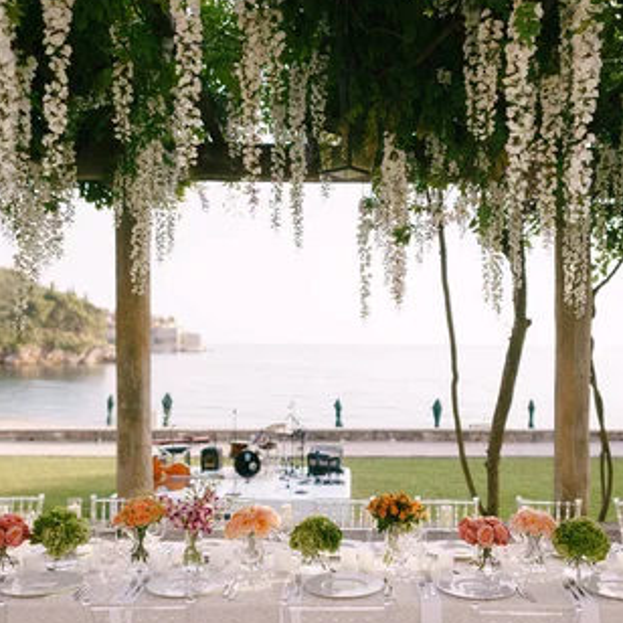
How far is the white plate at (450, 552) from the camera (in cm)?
404.3
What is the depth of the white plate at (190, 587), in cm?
349.4
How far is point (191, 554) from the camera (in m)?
3.65
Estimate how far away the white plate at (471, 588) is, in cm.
347.3
